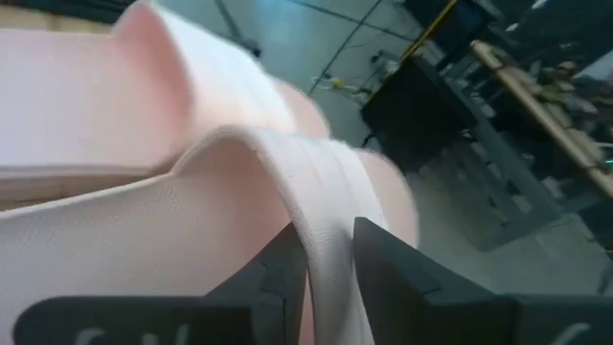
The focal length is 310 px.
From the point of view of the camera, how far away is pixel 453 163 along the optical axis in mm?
2704

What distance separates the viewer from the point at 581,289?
272.7 centimetres

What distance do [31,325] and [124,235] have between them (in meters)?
0.09

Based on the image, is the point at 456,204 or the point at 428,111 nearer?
the point at 428,111

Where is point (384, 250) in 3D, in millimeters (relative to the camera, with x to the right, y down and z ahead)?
(20, 19, 78)

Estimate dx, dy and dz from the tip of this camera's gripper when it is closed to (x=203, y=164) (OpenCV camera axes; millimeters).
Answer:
(-51, -22, 16)

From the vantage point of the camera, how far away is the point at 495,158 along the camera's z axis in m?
2.15

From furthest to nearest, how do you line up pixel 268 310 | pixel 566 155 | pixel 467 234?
1. pixel 467 234
2. pixel 566 155
3. pixel 268 310

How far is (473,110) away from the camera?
7.067ft

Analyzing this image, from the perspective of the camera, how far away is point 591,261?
3.23 m

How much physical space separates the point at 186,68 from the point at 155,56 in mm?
26

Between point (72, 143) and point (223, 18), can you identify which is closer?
point (72, 143)

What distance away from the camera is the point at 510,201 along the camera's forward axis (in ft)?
8.07

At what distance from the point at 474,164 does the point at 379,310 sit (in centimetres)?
288.7

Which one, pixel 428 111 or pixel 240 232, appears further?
pixel 428 111

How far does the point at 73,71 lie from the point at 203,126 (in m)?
0.07

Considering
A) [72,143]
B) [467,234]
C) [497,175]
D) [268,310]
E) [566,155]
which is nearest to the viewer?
[268,310]

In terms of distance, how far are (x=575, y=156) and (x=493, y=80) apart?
704mm

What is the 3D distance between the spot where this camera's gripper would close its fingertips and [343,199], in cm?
1.0

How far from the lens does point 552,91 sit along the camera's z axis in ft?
6.49

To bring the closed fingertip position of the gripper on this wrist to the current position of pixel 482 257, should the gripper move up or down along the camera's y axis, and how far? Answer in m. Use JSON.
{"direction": "down", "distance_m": 0.573}

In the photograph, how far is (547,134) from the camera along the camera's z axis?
1.92 metres

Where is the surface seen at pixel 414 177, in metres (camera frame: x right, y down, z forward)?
(0.824, 0.027, 2.308)

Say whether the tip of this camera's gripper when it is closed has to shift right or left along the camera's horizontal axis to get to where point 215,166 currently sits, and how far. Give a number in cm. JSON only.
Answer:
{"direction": "left", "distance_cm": 4.6}

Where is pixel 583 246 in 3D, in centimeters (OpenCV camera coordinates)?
(306.1, 79.3, 334.9)

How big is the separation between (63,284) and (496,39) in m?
2.96

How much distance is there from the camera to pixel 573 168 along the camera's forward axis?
187.6 centimetres
